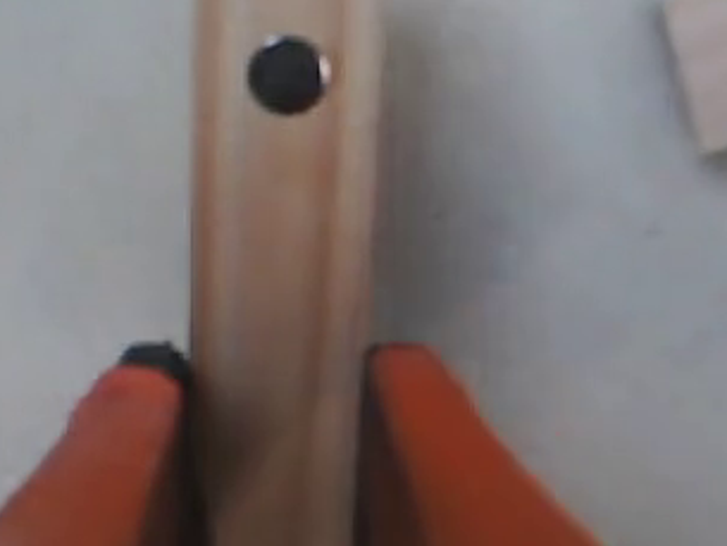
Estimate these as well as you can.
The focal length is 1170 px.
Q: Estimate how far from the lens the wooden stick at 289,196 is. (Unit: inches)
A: Roughly 3.9 in.
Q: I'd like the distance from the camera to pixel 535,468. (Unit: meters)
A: 0.153 m.
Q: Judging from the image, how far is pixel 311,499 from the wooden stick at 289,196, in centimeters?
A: I get 2.5 cm.
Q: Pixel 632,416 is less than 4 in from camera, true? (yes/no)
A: No.
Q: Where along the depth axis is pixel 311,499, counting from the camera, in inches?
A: Close to 3.5 in.
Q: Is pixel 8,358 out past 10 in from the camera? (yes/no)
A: No.
